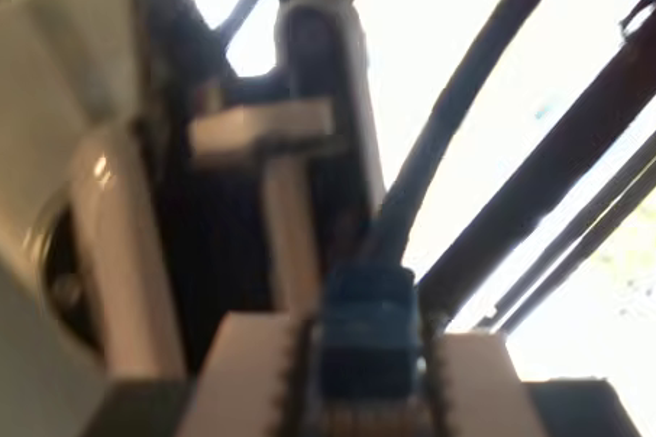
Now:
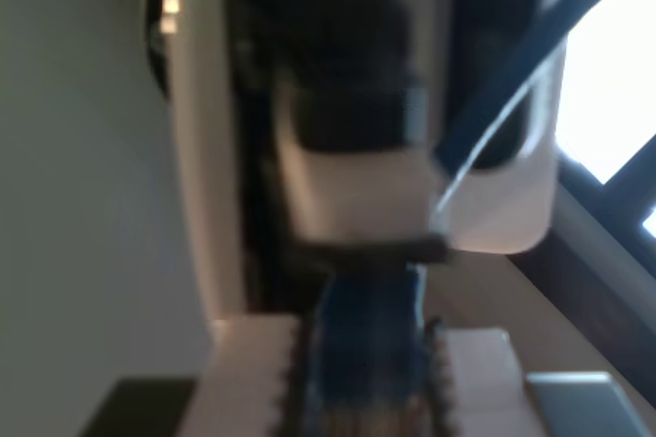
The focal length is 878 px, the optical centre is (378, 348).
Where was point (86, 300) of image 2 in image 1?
out of view
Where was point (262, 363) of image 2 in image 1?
moved
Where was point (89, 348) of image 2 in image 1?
out of view
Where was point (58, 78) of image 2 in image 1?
out of view
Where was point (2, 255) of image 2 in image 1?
out of view
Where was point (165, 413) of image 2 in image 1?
on the gripper
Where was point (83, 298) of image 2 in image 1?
out of view
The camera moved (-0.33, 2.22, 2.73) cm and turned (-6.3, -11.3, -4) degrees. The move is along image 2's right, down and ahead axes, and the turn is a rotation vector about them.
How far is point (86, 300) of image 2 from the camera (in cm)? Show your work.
Match in image 1: out of view, so can't triangulate
Depth ≈ 144.4 cm
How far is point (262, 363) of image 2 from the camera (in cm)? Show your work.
Match in image 1: it moved, so can't triangulate
Depth ≈ 9.1 cm
